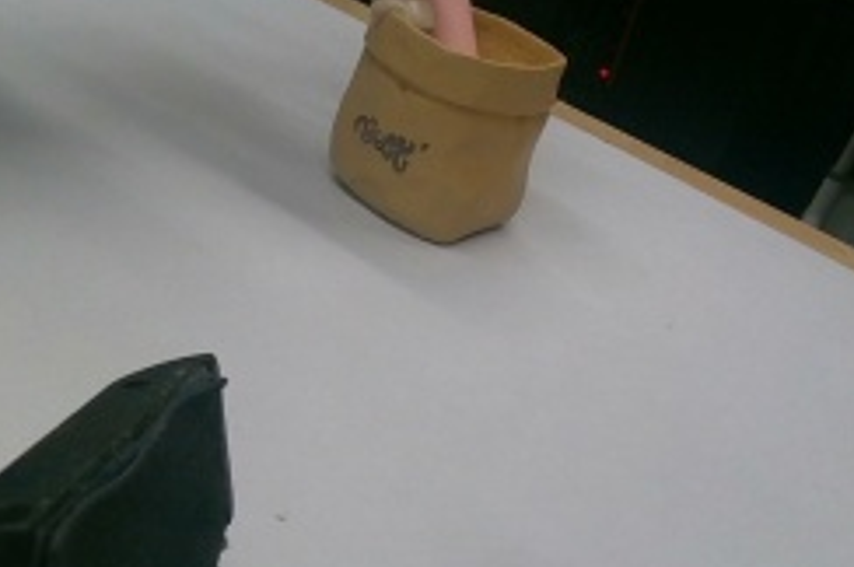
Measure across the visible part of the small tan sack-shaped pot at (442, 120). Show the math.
Physical span: about 7.6 cm
Edges: (349, 90), (531, 151)
Span in pixels = sqrt((531 - 349)^2 + (151 - 90)^2) = 192 px
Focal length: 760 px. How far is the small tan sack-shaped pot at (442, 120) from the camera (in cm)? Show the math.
Distance = focal length * physical span / span in pixels = 760 * 7.6 / 192 = 30.1 cm
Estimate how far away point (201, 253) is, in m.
0.262
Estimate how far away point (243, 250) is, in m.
0.270
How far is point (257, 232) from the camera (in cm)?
28.1
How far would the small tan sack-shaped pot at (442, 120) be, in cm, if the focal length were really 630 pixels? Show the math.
Distance = focal length * physical span / span in pixels = 630 * 7.6 / 192 = 24.9 cm
